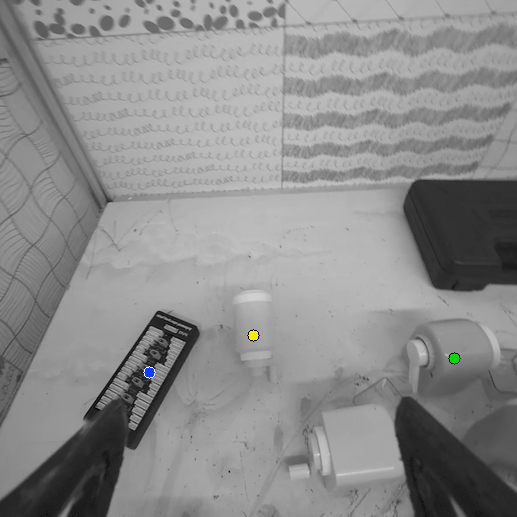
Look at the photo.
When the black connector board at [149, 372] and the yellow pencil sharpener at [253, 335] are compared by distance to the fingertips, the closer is the yellow pencil sharpener.
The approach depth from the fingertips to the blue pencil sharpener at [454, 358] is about 15 cm.
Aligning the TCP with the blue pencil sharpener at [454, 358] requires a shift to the right.
